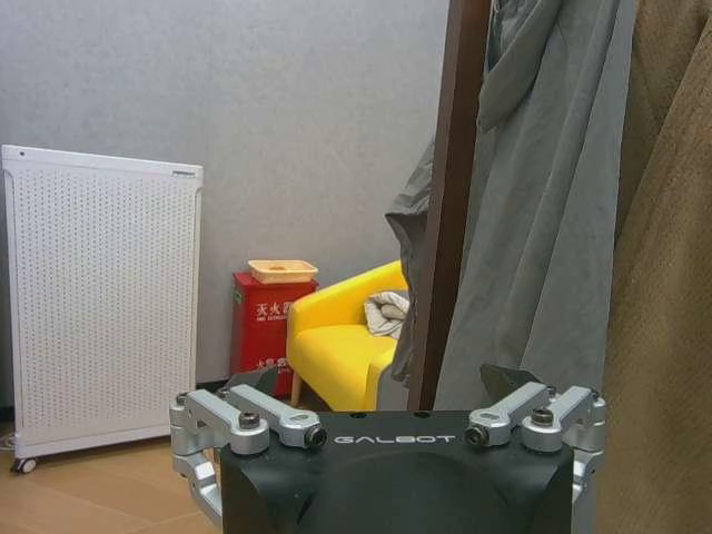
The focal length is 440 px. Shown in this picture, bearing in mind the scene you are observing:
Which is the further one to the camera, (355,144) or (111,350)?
(355,144)

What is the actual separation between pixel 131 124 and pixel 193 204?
0.458m

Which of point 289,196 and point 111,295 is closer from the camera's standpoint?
point 111,295

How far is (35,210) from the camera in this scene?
123.3cm

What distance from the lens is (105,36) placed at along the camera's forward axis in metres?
1.519

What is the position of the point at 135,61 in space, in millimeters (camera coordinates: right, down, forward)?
(-801, -766, 1574)

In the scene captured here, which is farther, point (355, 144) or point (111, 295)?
point (355, 144)

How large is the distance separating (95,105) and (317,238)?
1003 mm

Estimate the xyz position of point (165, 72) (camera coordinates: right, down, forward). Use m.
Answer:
(-0.716, -0.751, 1.630)

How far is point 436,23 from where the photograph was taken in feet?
7.102

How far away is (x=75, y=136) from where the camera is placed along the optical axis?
1532 millimetres

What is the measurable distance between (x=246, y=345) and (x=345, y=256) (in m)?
0.653

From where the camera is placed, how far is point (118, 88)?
5.140ft

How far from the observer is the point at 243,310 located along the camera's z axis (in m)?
1.751

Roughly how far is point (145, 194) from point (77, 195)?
18.2 cm

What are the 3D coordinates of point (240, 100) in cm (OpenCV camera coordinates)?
(-47.3, -70.5, 178.1)

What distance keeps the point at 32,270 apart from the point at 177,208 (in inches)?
17.27

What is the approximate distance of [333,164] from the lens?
2.036 m

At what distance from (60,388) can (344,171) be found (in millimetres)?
1394

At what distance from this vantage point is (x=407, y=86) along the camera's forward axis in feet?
7.033

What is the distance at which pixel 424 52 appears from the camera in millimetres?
2148
